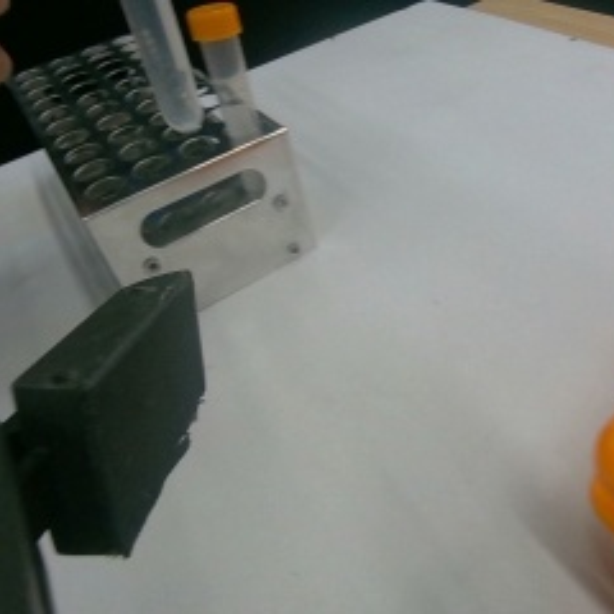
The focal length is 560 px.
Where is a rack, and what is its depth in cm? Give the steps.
Position in the image: (205, 213)
Endpoints: (72, 203), (285, 128)
Size in pixels = √((285 - 72)² + (203 - 128)²) = 226 px
True size ≈ 10.2 cm
Depth = focal length × true size / size in pixels = 560 × 10.2 / 226 = 25.3 cm
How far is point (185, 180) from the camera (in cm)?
25.1
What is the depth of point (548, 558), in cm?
18.0
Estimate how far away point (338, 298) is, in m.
0.285
